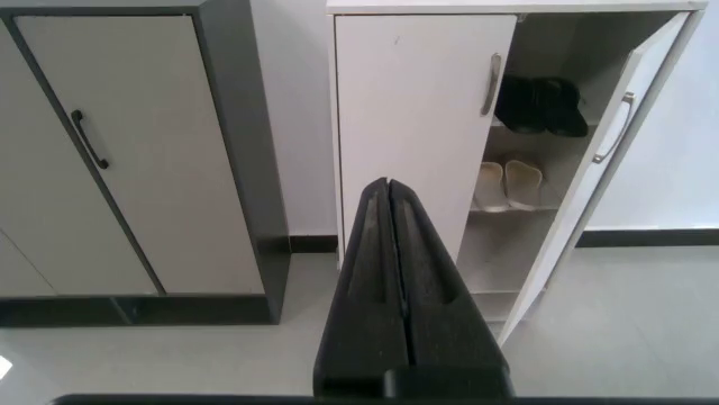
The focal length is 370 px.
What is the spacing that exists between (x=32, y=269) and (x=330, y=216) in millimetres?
682

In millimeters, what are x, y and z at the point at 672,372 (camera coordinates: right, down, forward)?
(743, 386, 865)

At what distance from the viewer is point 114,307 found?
35.30 inches

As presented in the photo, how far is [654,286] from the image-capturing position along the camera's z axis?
101.7 cm

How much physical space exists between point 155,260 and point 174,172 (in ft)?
0.817

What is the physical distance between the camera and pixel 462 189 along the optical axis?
653 mm

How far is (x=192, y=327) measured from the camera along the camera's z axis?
0.938 meters

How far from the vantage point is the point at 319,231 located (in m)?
1.089

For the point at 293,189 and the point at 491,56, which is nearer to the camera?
the point at 491,56

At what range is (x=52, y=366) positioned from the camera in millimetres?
876

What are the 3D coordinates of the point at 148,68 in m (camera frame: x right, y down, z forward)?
(-0.284, -0.192, 0.511)

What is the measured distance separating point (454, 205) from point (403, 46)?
30.0 cm

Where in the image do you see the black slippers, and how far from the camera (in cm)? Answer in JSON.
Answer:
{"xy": [545, 104], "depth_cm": 65.3}

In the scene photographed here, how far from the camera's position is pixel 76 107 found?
0.552 meters

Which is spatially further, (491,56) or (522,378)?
(522,378)

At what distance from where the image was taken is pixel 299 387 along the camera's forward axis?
2.747ft

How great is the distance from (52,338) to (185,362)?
35.7cm

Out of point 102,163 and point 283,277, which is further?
point 283,277
